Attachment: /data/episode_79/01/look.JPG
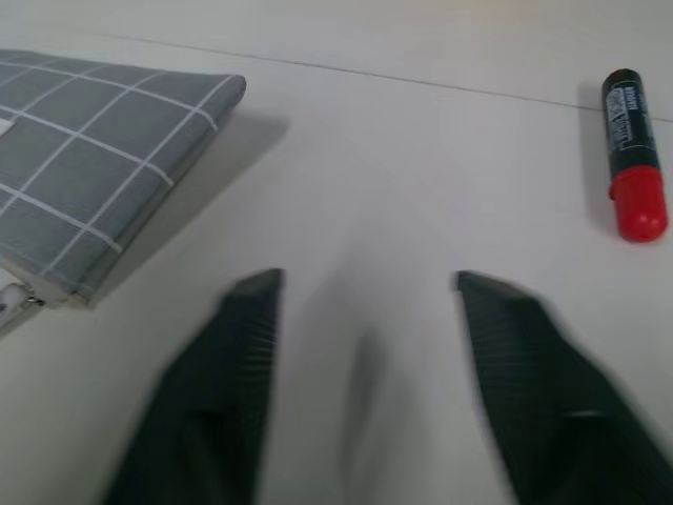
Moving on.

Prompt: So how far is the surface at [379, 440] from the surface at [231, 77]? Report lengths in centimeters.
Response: 18.1 cm

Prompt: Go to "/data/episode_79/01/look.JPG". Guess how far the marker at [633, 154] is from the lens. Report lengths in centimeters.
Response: 19.0 cm

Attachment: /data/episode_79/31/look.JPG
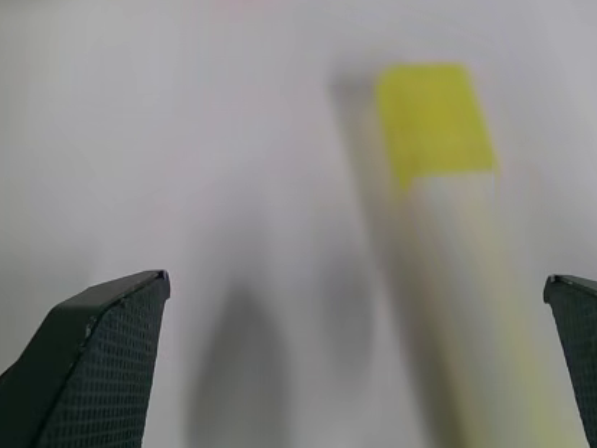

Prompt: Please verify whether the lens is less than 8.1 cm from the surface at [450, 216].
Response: no

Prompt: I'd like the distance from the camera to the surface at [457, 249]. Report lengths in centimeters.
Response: 15.6 cm

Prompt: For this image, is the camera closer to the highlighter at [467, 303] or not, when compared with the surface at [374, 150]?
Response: yes

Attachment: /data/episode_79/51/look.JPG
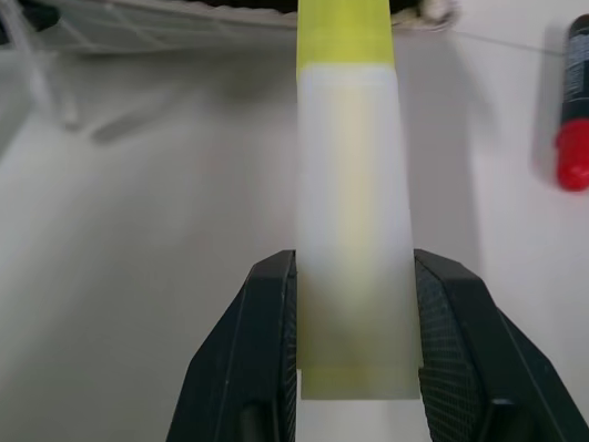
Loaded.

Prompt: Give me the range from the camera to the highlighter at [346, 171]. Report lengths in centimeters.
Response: 9.5 cm

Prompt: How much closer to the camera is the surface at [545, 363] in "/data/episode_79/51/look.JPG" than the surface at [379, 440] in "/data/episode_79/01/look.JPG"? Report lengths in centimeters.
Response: 6.4 cm

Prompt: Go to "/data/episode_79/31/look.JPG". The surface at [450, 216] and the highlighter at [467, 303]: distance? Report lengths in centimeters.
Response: 2.4 cm

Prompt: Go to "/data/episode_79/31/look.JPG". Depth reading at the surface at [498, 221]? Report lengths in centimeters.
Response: 16.8 cm

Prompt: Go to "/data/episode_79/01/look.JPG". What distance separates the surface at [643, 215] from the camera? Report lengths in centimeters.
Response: 17.1 cm

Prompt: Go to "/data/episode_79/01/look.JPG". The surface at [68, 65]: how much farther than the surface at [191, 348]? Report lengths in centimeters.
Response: 15.0 cm

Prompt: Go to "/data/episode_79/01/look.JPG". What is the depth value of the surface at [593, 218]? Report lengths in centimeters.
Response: 18.6 cm

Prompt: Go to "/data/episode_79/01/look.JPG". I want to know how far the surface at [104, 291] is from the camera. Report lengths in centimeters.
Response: 17.1 cm

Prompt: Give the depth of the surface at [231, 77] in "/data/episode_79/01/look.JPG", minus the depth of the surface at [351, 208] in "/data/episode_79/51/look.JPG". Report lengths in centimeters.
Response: 11.8 cm

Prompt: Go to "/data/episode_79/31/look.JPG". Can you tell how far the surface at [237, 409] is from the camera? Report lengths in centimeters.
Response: 13.2 cm

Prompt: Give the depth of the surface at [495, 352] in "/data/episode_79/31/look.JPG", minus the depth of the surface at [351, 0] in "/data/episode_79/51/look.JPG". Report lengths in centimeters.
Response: 2.9 cm

